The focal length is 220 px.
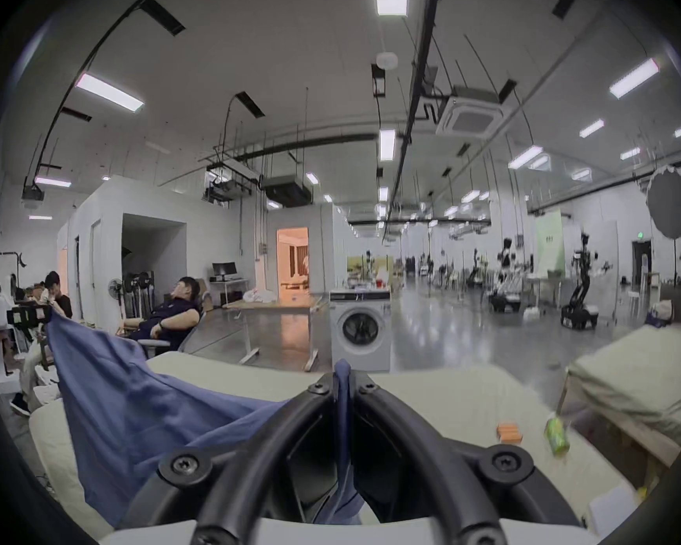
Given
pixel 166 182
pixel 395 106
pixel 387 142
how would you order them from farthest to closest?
pixel 166 182
pixel 395 106
pixel 387 142

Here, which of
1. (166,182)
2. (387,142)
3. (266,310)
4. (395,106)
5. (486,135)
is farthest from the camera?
(166,182)

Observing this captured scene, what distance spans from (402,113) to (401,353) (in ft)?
20.12

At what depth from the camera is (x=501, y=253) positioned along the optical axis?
4000 millimetres

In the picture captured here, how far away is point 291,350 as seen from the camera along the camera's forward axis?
9.342 feet

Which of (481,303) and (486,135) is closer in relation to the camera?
(486,135)

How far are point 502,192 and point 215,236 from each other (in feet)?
29.23

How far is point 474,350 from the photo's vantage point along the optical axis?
2407mm

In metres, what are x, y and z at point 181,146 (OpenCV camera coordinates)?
(-5.453, -4.301, 5.536)

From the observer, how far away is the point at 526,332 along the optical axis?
2.61 m

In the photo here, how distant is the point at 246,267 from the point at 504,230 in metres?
8.17

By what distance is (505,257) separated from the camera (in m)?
3.85

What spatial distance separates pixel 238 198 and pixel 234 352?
18.130ft

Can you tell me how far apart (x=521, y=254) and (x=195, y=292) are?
7.80m

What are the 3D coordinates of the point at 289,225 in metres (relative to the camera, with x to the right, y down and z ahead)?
(-1.722, -1.599, 7.359)

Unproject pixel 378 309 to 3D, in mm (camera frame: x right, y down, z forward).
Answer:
(361, 347, 2061)

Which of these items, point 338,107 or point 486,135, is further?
point 338,107

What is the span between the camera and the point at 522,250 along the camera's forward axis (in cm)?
533.7

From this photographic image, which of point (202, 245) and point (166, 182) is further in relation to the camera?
point (166, 182)

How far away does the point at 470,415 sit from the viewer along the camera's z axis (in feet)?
1.92

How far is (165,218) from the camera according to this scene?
422.8 centimetres

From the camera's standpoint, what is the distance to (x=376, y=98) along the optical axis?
4568 mm

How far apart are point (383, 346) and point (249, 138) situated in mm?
7171
